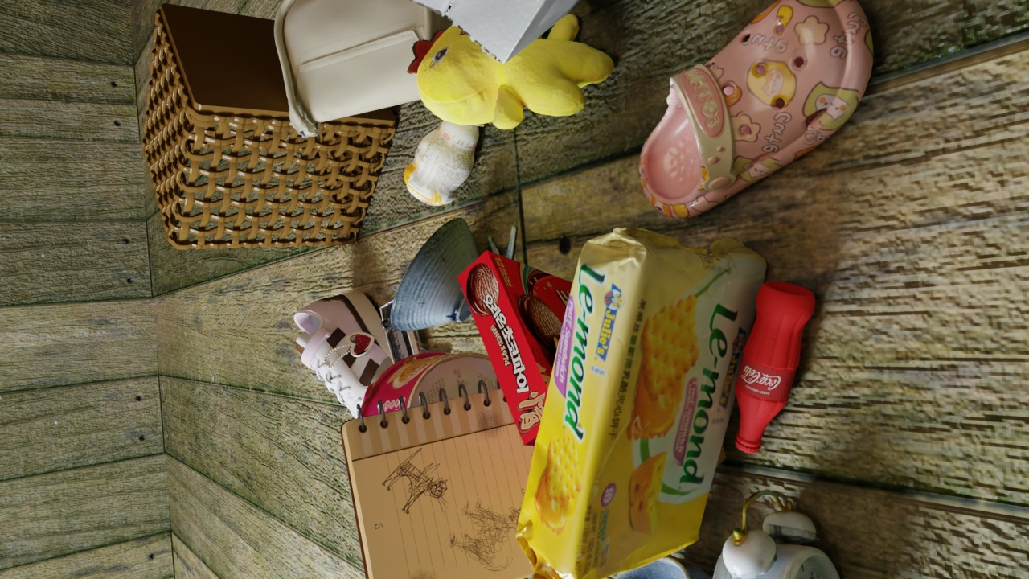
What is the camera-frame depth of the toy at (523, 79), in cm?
67.0
